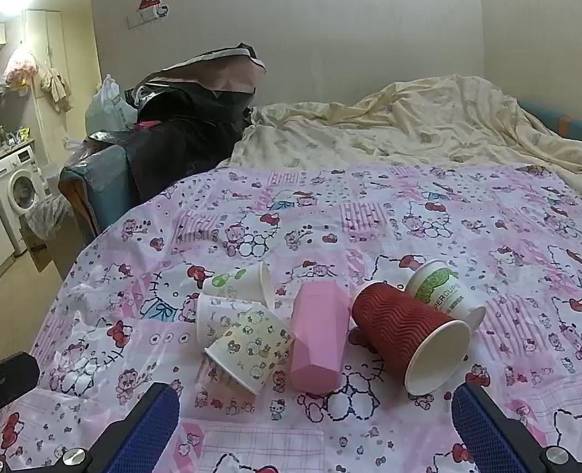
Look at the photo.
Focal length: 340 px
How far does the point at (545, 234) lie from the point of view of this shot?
about 50.7 cm
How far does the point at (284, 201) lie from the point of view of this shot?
about 71.6 cm
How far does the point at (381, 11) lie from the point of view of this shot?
about 138.7 cm
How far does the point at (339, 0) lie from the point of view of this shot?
about 137.7 cm
